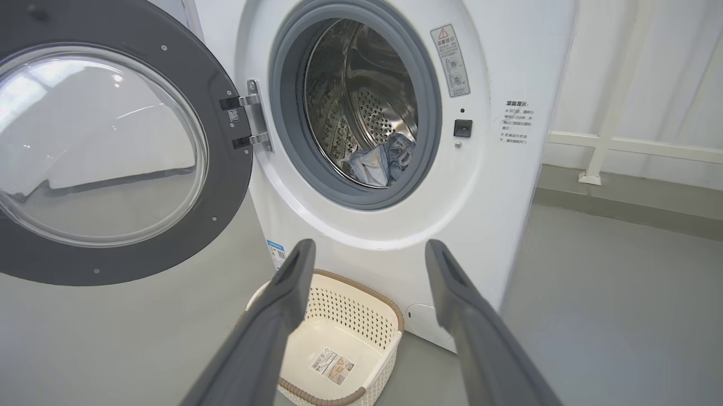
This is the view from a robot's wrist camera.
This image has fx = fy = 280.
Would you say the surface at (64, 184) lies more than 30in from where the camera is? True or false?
False.
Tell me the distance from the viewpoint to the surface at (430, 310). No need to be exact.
Close to 20in.
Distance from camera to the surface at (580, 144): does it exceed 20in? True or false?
True.
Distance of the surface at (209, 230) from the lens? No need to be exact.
Maybe 21in.
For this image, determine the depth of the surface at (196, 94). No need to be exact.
17in, roughly.
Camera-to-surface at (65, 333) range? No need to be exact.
The camera is 26in from the surface at (65, 333).
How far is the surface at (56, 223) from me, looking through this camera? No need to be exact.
I'd say 14in.
